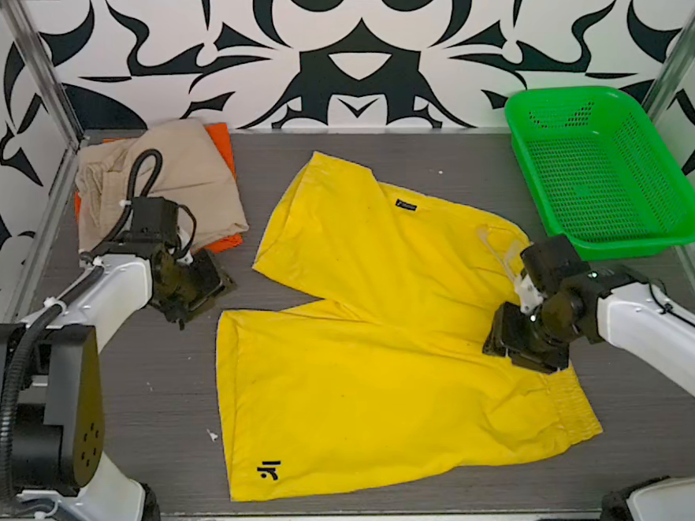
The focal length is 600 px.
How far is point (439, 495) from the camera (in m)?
0.804
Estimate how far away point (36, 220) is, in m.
1.162
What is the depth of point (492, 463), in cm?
80.8
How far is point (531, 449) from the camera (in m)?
0.815
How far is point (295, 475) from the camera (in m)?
0.800
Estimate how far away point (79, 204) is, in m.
1.054
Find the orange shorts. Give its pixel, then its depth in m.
(113, 141), 1.156 m
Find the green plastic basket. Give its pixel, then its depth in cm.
(604, 181), 116.1 cm
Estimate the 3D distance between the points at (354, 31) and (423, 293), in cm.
49.3
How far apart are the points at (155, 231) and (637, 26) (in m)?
0.933
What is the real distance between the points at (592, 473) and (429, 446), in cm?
23.0
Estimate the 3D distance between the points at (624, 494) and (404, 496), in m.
0.277
